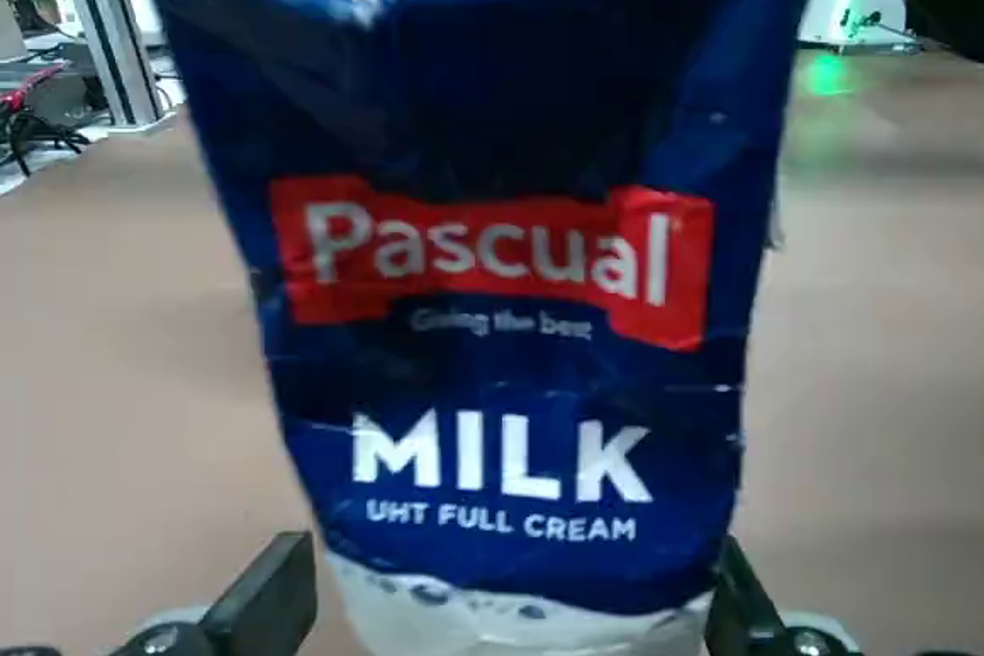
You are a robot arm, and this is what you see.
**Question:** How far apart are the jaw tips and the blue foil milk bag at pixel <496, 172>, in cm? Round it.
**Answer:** About 10 cm

